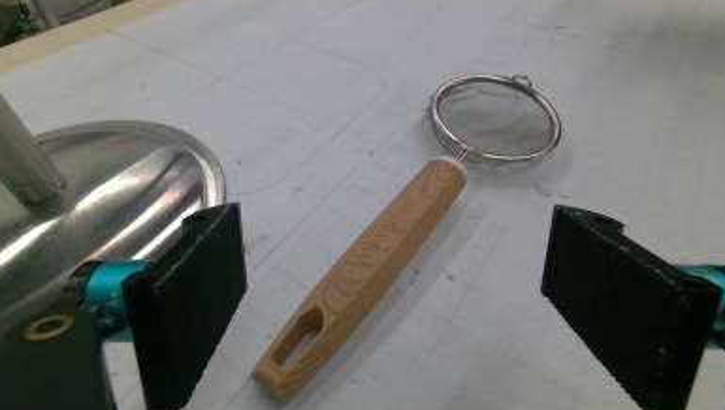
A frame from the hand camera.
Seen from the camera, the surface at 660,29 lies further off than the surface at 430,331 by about 19 centimeters.
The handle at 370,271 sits 15 centimeters from the camera.
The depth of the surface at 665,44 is 32 centimeters.
